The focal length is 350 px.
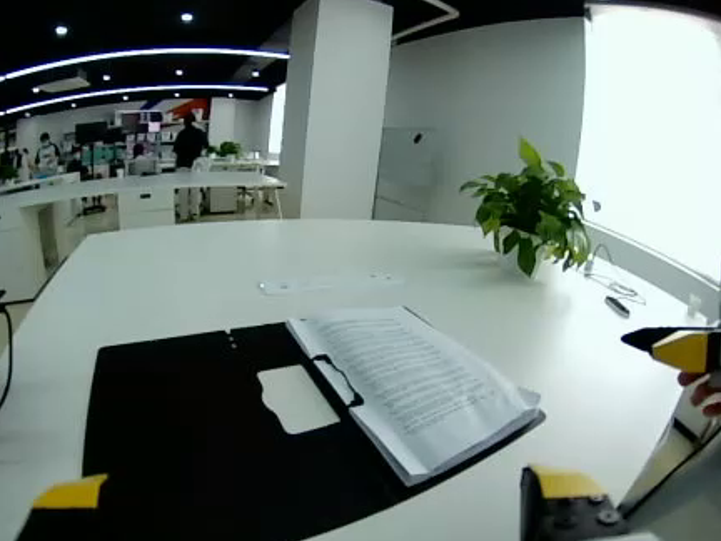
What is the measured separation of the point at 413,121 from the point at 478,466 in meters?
3.432

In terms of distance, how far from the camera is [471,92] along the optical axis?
106.91 inches

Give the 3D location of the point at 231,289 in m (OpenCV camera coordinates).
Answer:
(-0.232, 0.031, 0.602)

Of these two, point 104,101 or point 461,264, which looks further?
point 104,101

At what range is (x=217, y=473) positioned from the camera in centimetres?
23.9

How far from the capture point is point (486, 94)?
260.3cm

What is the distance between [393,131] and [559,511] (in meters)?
3.705

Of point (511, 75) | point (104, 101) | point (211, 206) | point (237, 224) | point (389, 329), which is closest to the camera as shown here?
point (389, 329)

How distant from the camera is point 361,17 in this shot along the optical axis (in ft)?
8.494

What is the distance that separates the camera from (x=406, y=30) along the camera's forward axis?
10.588 ft

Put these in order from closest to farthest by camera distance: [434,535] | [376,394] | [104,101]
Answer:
[434,535] → [376,394] → [104,101]

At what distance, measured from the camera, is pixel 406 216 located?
3.407 metres

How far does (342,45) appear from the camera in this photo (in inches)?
103.24

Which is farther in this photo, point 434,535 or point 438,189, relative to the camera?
point 438,189

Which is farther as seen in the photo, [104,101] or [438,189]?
[104,101]

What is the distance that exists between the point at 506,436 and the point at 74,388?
49.5 cm

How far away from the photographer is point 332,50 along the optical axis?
2602 millimetres

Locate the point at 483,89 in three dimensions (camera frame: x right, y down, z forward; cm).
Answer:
(108.3, -157.8, 261.9)

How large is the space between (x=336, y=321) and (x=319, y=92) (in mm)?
2681

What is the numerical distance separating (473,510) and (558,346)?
42.6 centimetres

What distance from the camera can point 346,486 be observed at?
251mm

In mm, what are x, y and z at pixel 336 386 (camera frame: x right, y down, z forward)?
(-25, 125, 366)

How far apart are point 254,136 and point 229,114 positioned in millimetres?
752
